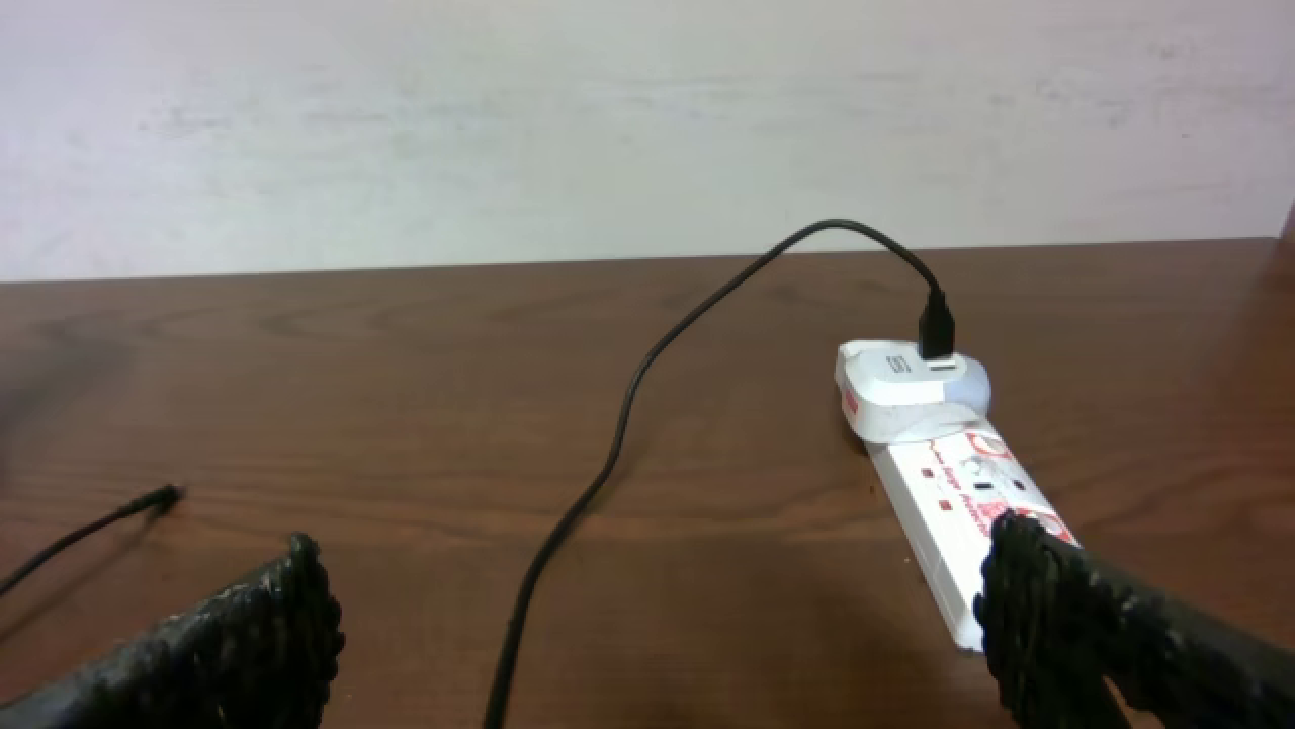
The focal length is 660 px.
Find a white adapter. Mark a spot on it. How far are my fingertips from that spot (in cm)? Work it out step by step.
Where the fingertips would meet: at (639, 603), depth ≈ 9.5 cm
White adapter: at (915, 401), depth ≈ 32.0 cm
Ahead = object depth − fingertip depth = 32.0 − 9.5 = 22.5 cm
Right of the fingertips ≈ 13.4 cm
Down from the fingertips ≈ -1.5 cm
Distance = √(ahead² + right² + down²) = √(22.5² + 13.4² + (-1.5)²) = 26.2 cm
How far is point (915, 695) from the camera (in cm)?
24.7
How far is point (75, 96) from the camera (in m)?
0.559
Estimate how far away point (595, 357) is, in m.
0.471
